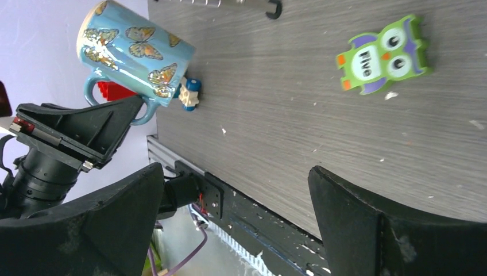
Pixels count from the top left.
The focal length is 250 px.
[request] If the image were mirrored left to right before planning, on which side, left or right, would the green owl block at pixel (384, 60) appear?
[reply] left
[request] To widen the gap between the blue mug and the green owl block at pixel (384, 60) by nudging only the green owl block at pixel (384, 60), which side of the green owl block at pixel (384, 60) do you touch, right or left, in the camera's view?
[reply] left
[request] Is the blue mug inside a full-height crop that spans from the image's right edge to the gripper?
[reply] no
